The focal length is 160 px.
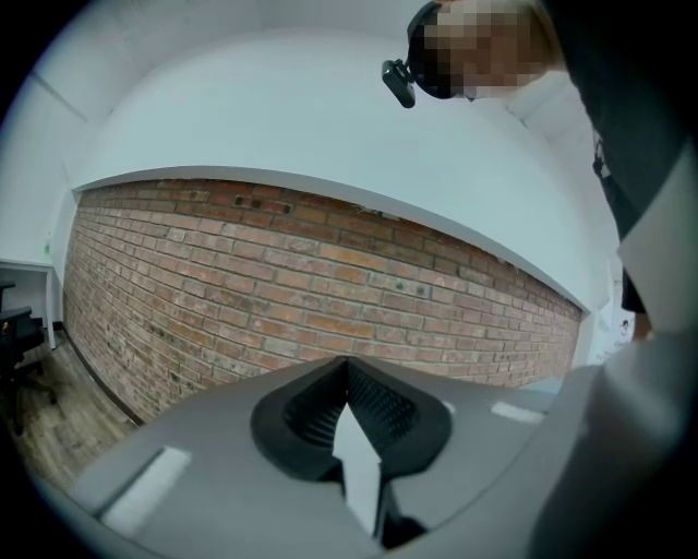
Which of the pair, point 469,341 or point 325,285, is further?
point 469,341

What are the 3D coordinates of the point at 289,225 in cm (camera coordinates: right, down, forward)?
(-19.2, -17.4, 51.2)

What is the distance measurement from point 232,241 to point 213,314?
0.260 m

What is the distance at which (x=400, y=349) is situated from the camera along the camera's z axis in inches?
21.11

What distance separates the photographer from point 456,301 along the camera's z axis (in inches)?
22.58

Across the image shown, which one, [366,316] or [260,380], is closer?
[260,380]

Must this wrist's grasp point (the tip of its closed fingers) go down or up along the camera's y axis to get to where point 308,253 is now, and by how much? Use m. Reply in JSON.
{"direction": "up", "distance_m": 0.131}

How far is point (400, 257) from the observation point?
1.811ft

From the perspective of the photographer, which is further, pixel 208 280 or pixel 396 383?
pixel 208 280

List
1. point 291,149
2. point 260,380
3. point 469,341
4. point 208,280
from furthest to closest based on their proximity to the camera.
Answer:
point 469,341 > point 208,280 > point 291,149 > point 260,380

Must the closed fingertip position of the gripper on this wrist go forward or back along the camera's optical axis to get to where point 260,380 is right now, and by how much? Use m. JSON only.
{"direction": "back", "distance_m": 0.045}

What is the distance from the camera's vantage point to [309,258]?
0.516 m

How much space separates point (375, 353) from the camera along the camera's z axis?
1.721 feet

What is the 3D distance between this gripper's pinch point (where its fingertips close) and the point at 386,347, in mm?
476

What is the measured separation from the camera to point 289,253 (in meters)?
0.508

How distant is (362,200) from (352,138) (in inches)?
7.76

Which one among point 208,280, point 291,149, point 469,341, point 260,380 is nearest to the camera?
point 260,380

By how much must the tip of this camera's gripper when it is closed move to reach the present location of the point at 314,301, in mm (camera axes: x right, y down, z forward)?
(-113, 22, 400)

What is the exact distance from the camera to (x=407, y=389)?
6.1 cm

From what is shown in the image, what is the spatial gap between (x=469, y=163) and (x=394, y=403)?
0.761 m

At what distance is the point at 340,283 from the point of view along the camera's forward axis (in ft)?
1.716

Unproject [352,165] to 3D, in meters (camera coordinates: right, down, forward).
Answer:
(0.013, -0.310, 0.400)

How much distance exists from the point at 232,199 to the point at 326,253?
0.405 m

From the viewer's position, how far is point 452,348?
0.563 m

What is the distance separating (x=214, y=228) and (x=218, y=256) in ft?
0.346

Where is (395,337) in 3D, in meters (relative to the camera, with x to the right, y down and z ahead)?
(0.163, 0.207, 0.536)

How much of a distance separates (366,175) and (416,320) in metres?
0.493
